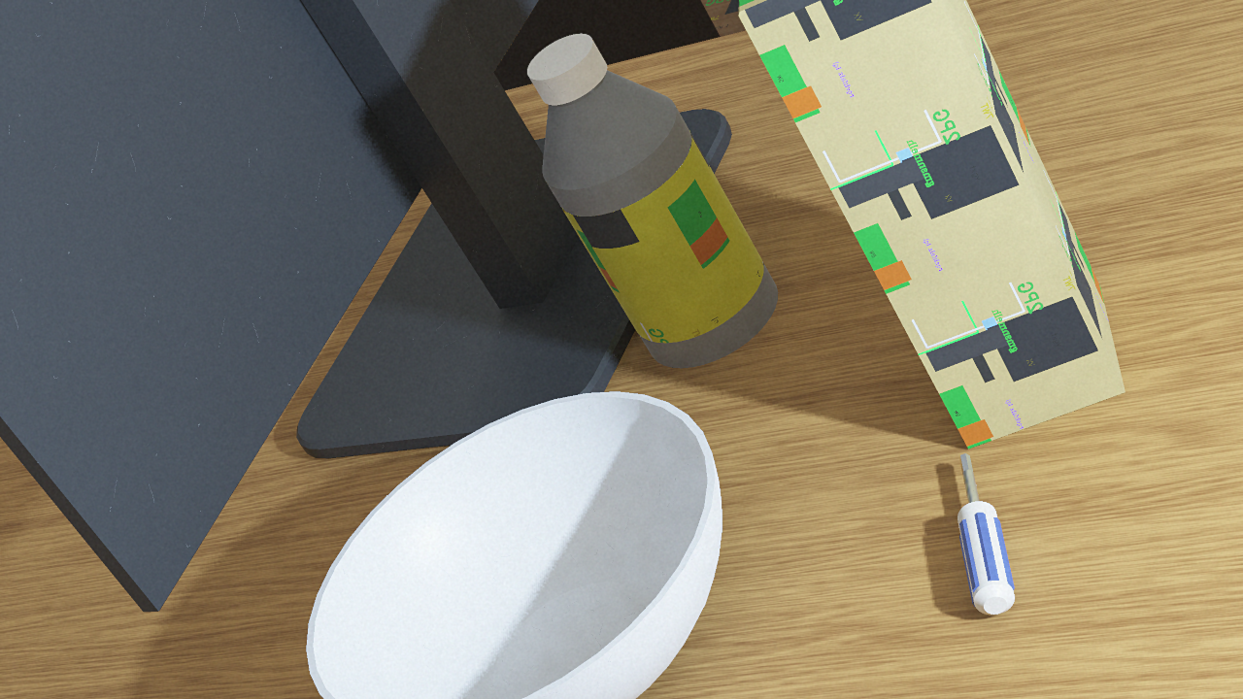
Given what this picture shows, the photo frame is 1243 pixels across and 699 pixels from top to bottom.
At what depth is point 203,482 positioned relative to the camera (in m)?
0.984

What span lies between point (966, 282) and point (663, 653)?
171 mm

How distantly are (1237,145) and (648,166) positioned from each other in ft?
0.780

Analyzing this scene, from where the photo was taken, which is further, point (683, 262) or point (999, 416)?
point (683, 262)

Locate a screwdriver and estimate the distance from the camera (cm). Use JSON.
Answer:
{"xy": [984, 550], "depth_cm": 86.9}

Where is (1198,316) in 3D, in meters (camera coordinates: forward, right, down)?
(0.935, 0.217, -0.013)

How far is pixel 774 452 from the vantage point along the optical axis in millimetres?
993

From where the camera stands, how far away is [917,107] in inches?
33.45

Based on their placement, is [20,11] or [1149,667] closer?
[1149,667]

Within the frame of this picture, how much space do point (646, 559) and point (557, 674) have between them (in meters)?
0.059

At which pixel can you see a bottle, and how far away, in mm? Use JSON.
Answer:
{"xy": [649, 209], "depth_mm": 1018}

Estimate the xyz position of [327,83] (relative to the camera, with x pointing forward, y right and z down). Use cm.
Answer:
(107.4, -12.7, -11.4)

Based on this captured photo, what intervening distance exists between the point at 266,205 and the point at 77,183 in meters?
0.106

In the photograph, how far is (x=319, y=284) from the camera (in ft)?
3.462

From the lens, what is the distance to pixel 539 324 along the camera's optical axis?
3.707 ft

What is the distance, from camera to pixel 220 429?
996mm

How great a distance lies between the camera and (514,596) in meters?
0.990

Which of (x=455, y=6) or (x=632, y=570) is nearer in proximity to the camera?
(x=632, y=570)

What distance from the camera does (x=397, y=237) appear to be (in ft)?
4.196
